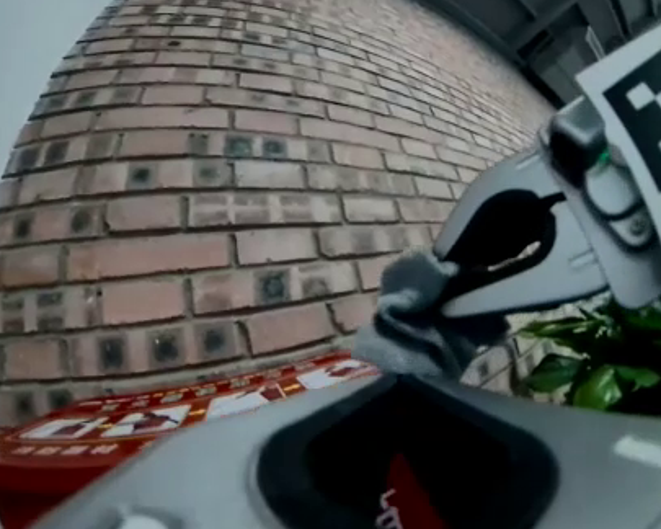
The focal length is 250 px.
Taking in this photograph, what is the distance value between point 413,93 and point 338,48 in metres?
0.265

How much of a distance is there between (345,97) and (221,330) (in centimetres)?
54.7

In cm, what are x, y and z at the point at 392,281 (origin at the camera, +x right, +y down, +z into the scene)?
(3.9, 1.1, 15.1)

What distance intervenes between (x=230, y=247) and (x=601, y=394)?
1.810 feet

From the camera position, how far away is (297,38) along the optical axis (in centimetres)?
53.3

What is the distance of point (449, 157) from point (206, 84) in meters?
0.609

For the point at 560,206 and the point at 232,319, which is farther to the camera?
the point at 232,319

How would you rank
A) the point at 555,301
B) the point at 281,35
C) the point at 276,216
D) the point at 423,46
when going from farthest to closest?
the point at 423,46, the point at 281,35, the point at 276,216, the point at 555,301

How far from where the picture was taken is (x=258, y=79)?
0.449m

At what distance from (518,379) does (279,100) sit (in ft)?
2.706

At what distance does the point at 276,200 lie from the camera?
393 millimetres

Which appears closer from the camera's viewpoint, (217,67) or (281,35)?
(217,67)

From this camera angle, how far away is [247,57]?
45.6 cm

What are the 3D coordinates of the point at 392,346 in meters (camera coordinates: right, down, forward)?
(0.034, 0.047, 0.133)

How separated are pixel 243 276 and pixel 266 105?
0.336 m

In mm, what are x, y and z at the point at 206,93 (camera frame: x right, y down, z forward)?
(-247, -311, 400)

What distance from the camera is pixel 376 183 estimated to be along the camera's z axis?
47.2cm

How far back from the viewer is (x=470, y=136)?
685 mm

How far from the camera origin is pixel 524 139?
0.924m

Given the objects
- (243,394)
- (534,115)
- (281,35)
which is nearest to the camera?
(243,394)

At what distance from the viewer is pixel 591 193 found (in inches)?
2.59

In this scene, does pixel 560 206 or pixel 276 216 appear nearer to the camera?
pixel 560 206

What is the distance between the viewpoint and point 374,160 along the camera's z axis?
48.8 cm
